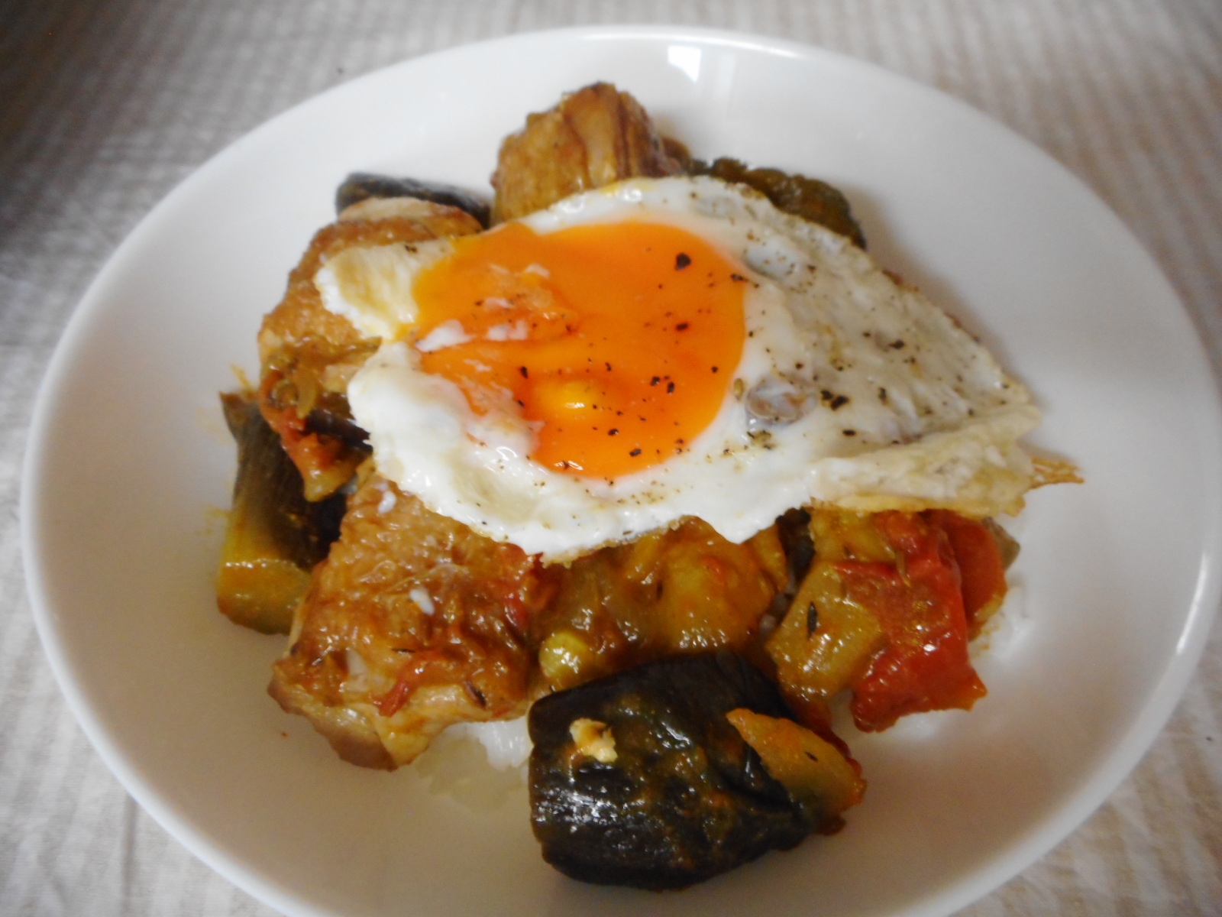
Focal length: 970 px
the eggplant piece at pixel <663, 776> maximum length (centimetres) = 4.3
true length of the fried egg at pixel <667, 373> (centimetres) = 10.8
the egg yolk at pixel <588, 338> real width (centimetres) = 4.9
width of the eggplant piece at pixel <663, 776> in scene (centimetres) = 3.0
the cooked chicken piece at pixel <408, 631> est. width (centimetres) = 3.8
